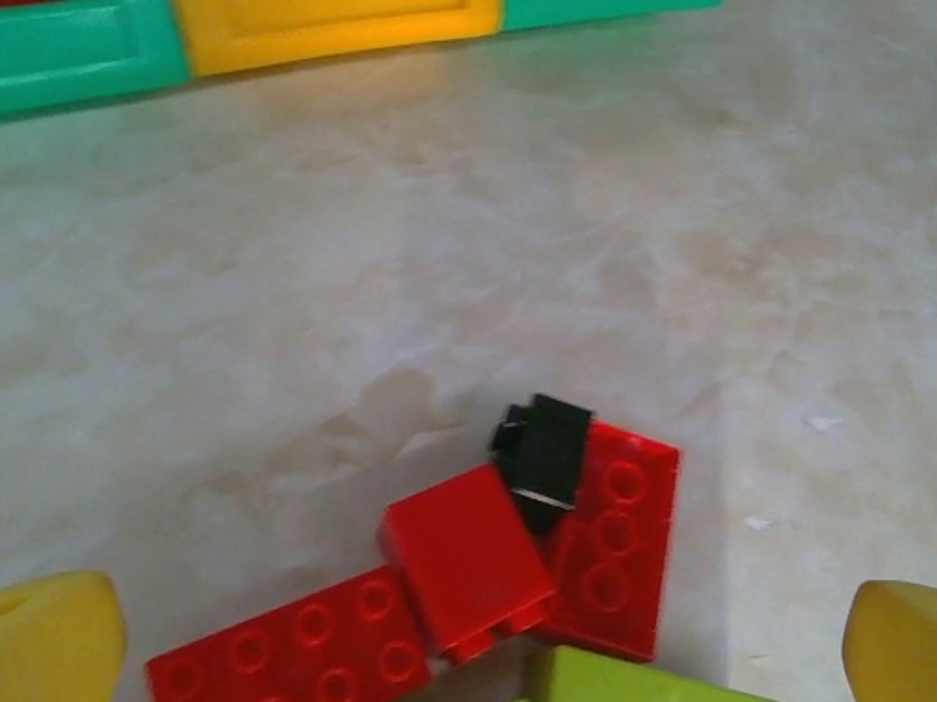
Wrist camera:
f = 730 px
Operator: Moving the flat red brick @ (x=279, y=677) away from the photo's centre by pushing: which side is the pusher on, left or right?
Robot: right
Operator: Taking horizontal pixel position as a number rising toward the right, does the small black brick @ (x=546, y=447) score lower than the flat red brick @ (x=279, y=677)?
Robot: no
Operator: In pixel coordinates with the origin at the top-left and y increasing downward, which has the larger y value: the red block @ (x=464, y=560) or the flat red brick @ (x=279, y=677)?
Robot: the flat red brick
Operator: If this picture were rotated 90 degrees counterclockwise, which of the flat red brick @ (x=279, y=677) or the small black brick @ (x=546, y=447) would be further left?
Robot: the small black brick
